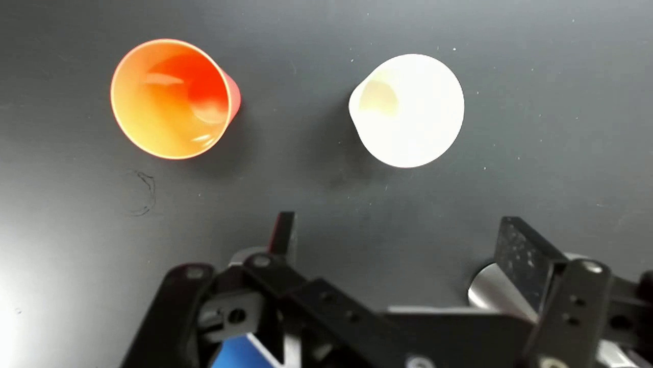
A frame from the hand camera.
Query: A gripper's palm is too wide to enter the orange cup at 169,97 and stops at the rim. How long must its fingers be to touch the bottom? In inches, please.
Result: 5.7
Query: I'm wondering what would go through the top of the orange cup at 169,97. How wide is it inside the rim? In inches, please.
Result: 3.2
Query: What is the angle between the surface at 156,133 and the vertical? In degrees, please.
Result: 3
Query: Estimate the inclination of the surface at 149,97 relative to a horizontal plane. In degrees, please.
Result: 88
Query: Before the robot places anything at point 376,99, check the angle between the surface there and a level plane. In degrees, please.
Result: 2
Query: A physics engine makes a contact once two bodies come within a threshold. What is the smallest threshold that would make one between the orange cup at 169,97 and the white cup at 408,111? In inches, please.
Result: 4.7
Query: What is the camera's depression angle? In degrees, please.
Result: 76
